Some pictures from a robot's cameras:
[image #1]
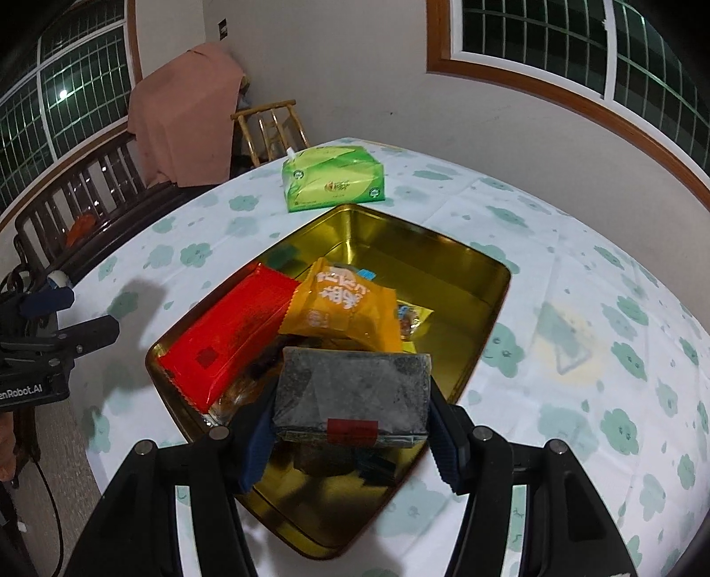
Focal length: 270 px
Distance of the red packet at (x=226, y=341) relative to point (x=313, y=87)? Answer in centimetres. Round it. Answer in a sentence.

Point (x=313, y=87) and the red packet at (x=226, y=341) sit about 169 cm from each other.

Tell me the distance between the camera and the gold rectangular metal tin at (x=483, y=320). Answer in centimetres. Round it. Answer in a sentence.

The distance from the camera to the gold rectangular metal tin at (x=483, y=320) is 22 cm.

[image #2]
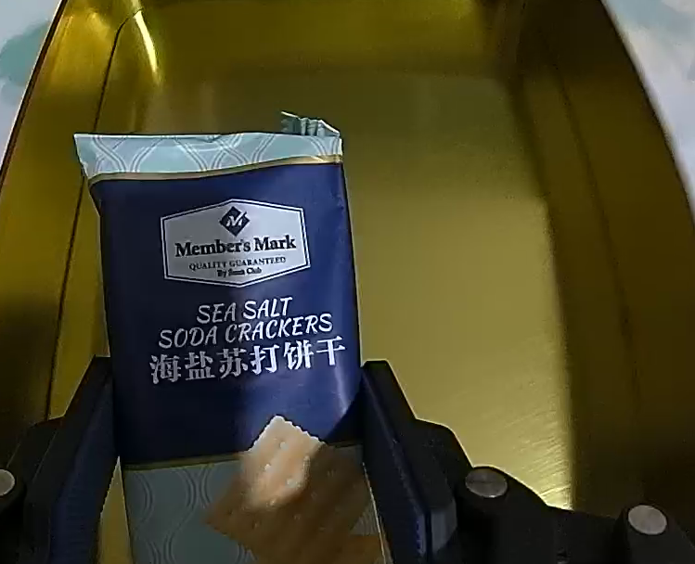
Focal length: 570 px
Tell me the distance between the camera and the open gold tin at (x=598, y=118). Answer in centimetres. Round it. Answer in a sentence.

The distance between the camera and the open gold tin at (x=598, y=118) comes out to 16 cm.

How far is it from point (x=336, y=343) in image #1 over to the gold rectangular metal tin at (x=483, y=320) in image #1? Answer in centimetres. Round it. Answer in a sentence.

The segment joining point (x=336, y=343) in image #1 and the gold rectangular metal tin at (x=483, y=320) in image #1 has a length of 14 cm.

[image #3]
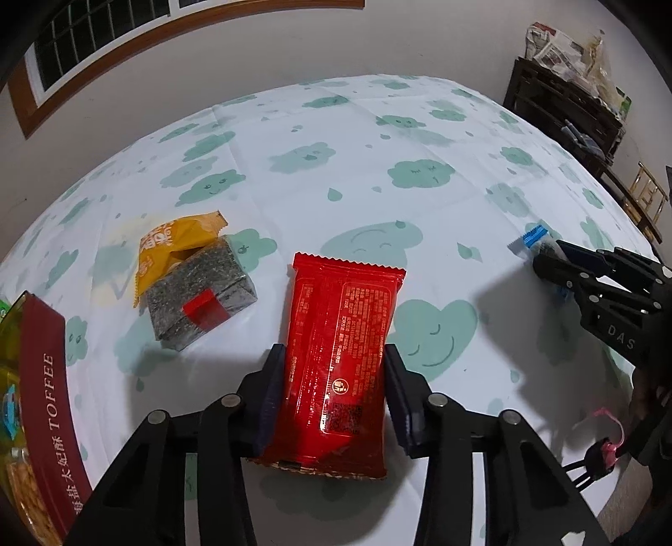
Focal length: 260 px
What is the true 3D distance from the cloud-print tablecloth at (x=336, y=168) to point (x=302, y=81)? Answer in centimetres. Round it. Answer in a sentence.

Going straight from the cloud-print tablecloth at (x=336, y=168) to point (x=302, y=81) covers 104 cm.

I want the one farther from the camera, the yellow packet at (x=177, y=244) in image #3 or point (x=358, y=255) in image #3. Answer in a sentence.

Of the two, the yellow packet at (x=177, y=244) in image #3 and point (x=358, y=255) in image #3, the farther is point (x=358, y=255) in image #3.

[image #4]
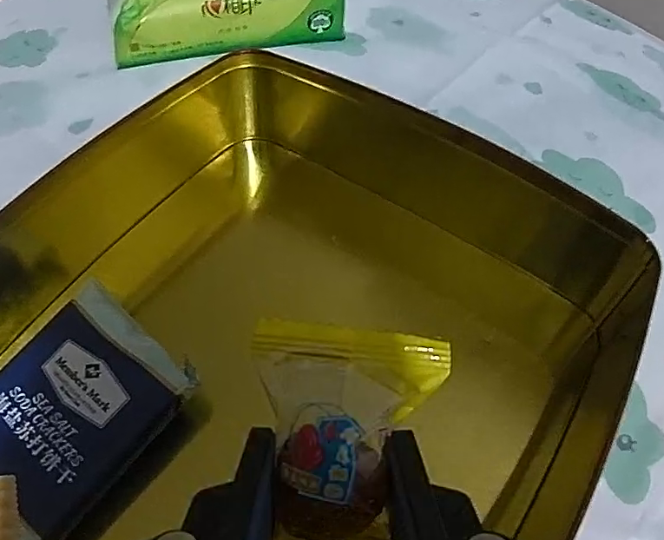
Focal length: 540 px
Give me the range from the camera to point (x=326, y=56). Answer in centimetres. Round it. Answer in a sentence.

Judging by eye, point (x=326, y=56) is 29 cm from the camera.

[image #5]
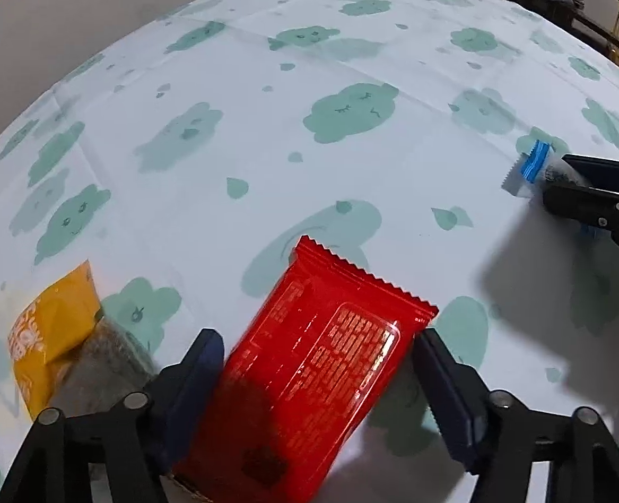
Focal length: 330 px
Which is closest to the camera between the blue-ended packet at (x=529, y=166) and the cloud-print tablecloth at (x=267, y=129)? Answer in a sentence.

The blue-ended packet at (x=529, y=166) and the cloud-print tablecloth at (x=267, y=129) differ in depth, and the closer of them is the blue-ended packet.

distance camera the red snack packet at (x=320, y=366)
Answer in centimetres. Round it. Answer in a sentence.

From where the picture was taken, the red snack packet at (x=320, y=366) is about 11 cm away.

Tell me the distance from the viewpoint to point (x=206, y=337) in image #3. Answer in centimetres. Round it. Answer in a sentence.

The distance between the lens and point (x=206, y=337) in image #3 is 13 cm.

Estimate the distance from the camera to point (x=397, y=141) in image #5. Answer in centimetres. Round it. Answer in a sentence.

Relative to the camera, point (x=397, y=141) in image #5 sits at a depth of 17 cm.

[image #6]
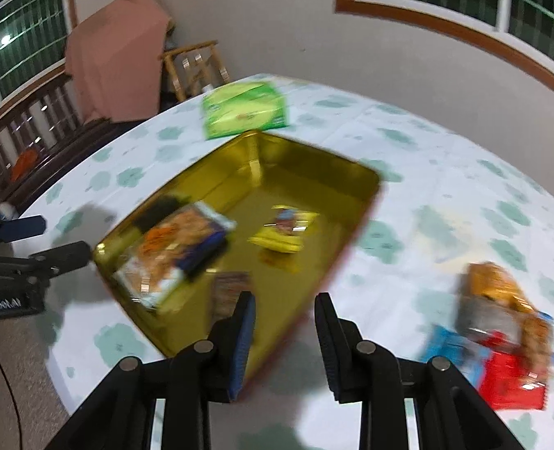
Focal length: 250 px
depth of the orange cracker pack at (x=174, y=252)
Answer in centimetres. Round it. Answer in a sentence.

The distance from the camera to the orange cracker pack at (x=174, y=252) is 20 cm.

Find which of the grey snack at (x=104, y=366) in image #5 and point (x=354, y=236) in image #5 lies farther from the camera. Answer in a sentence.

Comparing the grey snack at (x=104, y=366) in image #5 with point (x=354, y=236) in image #5, the object at greater depth is point (x=354, y=236) in image #5.

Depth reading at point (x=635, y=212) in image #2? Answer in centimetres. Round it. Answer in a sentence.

Point (x=635, y=212) in image #2 is at a depth of 15 cm.

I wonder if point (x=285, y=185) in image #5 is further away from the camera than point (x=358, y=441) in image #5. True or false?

true

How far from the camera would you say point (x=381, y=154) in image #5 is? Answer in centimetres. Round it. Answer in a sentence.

Looking through the camera, point (x=381, y=154) in image #5 is about 17 cm away.

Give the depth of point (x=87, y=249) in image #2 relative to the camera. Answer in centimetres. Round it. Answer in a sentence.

Point (x=87, y=249) in image #2 appears at a camera distance of 17 cm.

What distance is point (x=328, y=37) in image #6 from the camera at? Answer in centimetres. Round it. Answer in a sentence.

Point (x=328, y=37) in image #6 has a depth from the camera of 98 cm.

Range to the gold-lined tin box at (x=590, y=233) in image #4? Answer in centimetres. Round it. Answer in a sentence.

The gold-lined tin box at (x=590, y=233) in image #4 has a depth from the camera of 16 cm.

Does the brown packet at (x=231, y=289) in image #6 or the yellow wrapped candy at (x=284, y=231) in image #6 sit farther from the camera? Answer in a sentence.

Given the brown packet at (x=231, y=289) in image #6 and the yellow wrapped candy at (x=284, y=231) in image #6, the farther one from the lens is the yellow wrapped candy.

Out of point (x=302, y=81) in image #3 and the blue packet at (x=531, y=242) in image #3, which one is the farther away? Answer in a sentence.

From the camera's viewpoint, the farther of point (x=302, y=81) in image #3 and the blue packet at (x=531, y=242) in image #3 is point (x=302, y=81) in image #3.

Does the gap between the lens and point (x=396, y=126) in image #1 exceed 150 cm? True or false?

false

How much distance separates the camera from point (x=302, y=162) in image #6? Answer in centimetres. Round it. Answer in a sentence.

Point (x=302, y=162) in image #6 has a depth from the camera of 28 cm.

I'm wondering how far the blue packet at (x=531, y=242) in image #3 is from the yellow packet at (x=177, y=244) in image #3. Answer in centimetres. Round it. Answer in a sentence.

The estimated distance from the blue packet at (x=531, y=242) in image #3 to the yellow packet at (x=177, y=244) in image #3 is 24 cm.

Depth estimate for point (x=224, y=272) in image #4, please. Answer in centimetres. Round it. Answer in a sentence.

The estimated depth of point (x=224, y=272) in image #4 from the camera is 19 cm.

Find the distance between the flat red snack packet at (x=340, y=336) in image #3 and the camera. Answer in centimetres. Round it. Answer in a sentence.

The distance between the camera and the flat red snack packet at (x=340, y=336) in image #3 comes out to 12 cm.

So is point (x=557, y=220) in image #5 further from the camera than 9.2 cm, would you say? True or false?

true

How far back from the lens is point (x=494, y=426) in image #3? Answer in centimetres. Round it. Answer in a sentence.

Relative to the camera, point (x=494, y=426) in image #3 sits at a depth of 6 cm.

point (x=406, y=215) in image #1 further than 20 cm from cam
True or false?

true

